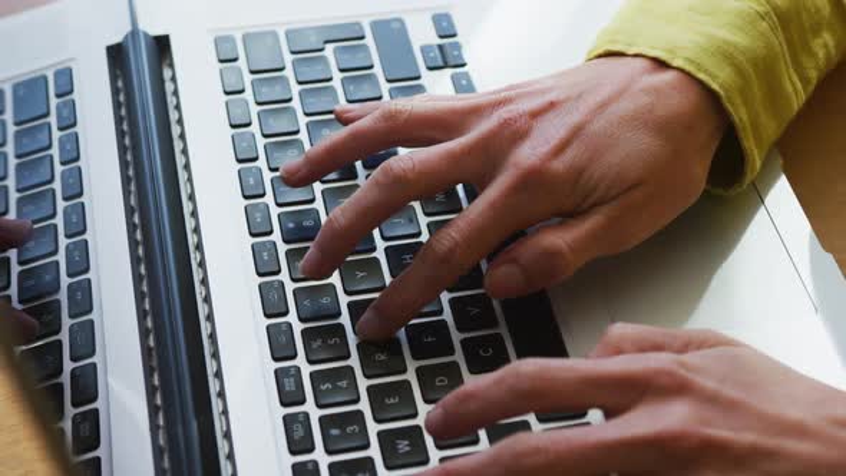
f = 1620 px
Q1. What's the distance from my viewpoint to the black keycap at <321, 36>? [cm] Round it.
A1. 87cm

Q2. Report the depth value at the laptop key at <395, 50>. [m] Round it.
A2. 0.87m

